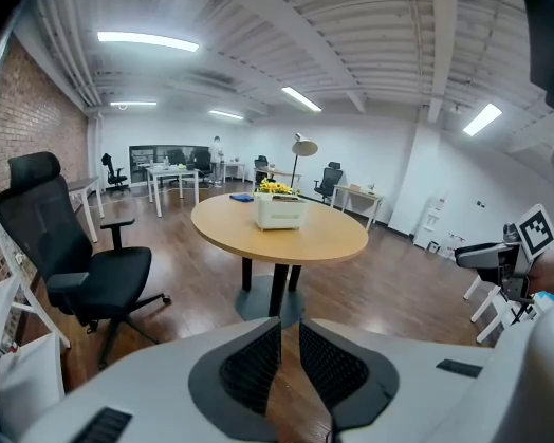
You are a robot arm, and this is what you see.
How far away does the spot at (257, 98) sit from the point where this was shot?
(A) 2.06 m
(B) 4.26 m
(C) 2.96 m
(B) 4.26 m
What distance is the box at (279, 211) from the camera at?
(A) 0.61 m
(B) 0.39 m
(A) 0.61 m
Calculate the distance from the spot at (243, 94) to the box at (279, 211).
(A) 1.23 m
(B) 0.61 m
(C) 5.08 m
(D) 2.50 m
(C) 5.08 m
